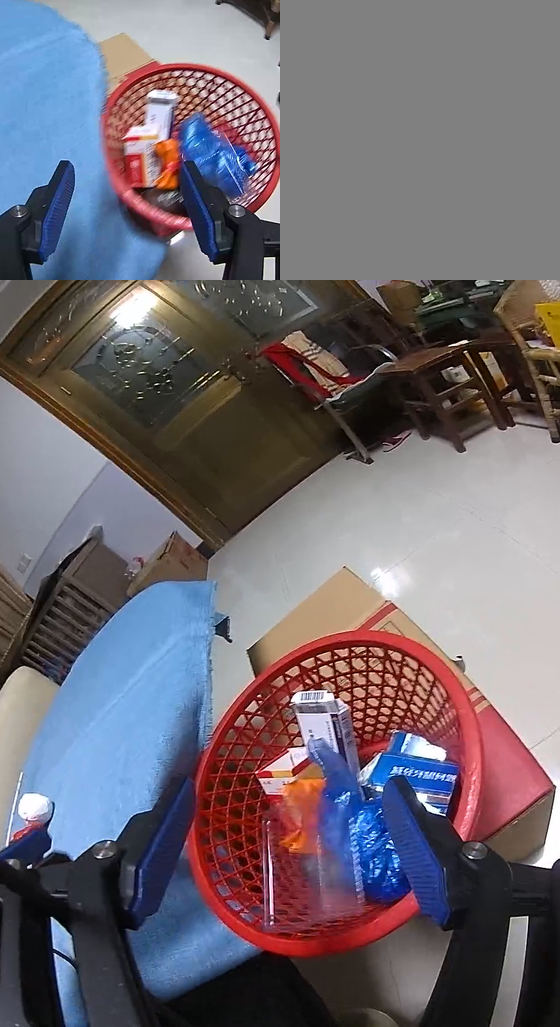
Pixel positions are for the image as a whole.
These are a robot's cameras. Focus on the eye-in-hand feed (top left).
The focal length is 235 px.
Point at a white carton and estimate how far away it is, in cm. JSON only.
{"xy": [159, 111], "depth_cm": 32.9}
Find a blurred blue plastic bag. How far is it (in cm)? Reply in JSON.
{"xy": [214, 153], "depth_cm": 27.4}
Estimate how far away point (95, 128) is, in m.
0.22
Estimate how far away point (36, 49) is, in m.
0.31
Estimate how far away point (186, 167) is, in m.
0.11
